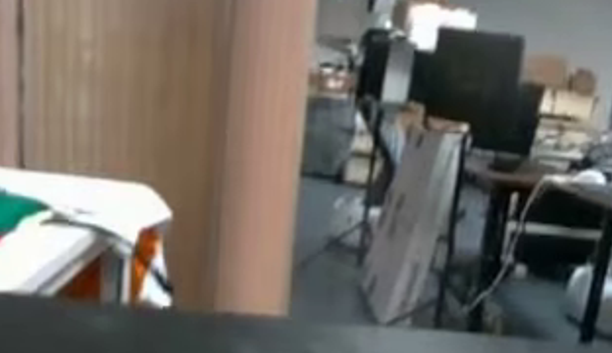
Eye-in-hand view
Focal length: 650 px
At what distance from the camera does the spot at pixel [540, 310] appear?
=> It's 3.18m away.
Tell me if the spot at pixel [454, 14] is farther away than the spot at pixel [324, 146]. (yes/no)
=> yes
farther from camera: the spot at pixel [552, 187] than the spot at pixel [605, 18]? (yes/no)
=> no
How far away from the viewer does the spot at pixel [20, 350] sit?
=> It's 0.53m away.
Tell me the distance between the camera and the spot at pixel [75, 314].
=> Somewhere near 0.60m.
